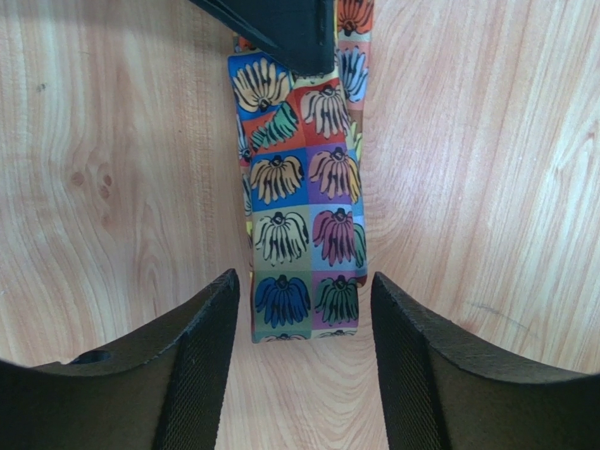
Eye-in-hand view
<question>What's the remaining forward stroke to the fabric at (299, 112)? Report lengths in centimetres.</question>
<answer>3.8 cm</answer>
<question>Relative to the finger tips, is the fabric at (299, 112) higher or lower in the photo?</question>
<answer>higher</answer>
